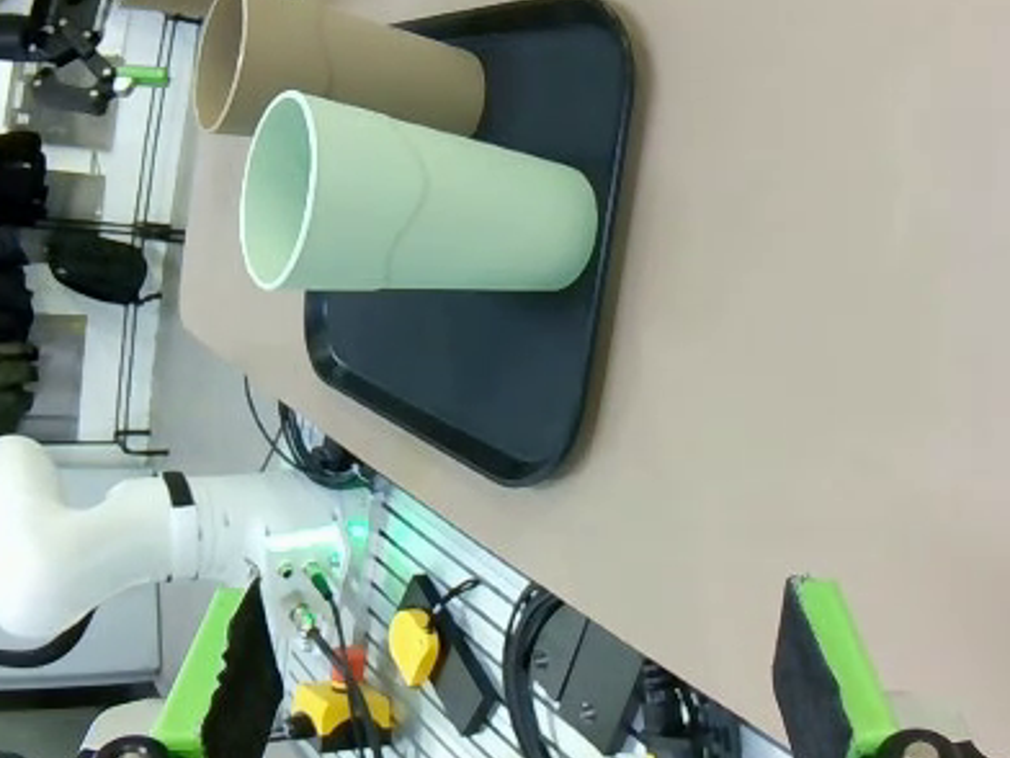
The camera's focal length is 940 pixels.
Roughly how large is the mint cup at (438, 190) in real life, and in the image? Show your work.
Physical span ≈ 17.0 cm
Edge pixels: (243, 190), (591, 190)
Span in the image = 591 - 243 = 348 px
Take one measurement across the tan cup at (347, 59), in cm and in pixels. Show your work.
Physical span ≈ 16.6 cm
Edge pixels: (199, 59), (475, 59)
Span in the image = 475 - 199 = 276 px
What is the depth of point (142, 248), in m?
4.048
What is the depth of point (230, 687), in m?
0.118
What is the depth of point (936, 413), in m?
0.311
